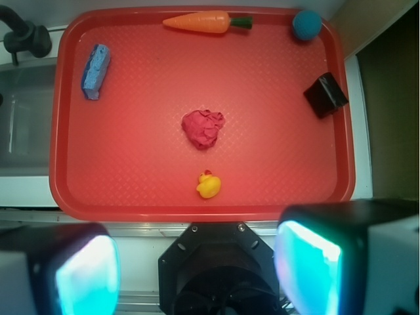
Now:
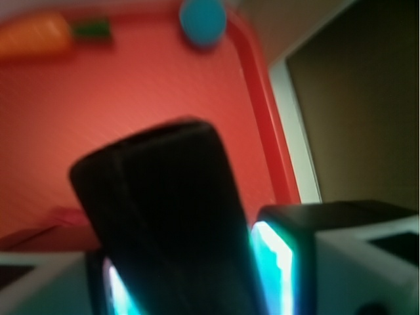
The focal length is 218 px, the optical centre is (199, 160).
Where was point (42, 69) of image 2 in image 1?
[209, 40]
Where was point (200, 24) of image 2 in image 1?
[305, 27]
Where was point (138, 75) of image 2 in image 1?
[261, 52]
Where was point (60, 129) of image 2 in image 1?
[213, 74]
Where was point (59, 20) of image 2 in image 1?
[226, 14]
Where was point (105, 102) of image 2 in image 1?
[240, 64]
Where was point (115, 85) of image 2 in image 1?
[247, 56]
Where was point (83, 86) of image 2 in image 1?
[229, 53]
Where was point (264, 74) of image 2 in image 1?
[341, 63]
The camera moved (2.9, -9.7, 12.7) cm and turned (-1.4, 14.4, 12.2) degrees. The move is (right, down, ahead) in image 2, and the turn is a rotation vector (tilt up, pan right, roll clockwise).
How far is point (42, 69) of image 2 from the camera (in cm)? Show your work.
In image 1: (209, 40)
Lens distortion: too large to triangulate
Estimated depth ~ 16.6 cm
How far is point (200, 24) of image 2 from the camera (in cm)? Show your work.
In image 1: (305, 27)
Lens distortion: too large to triangulate
Estimated depth ~ 17.1 cm
